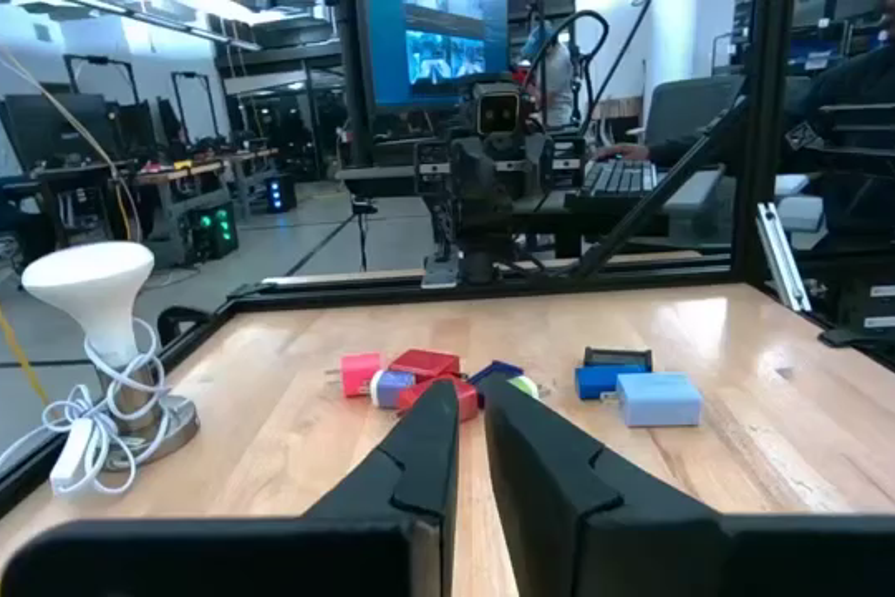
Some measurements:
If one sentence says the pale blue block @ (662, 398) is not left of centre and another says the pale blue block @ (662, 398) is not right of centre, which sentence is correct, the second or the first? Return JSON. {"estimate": "the first"}
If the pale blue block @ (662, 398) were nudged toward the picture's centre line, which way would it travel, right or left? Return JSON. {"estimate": "left"}
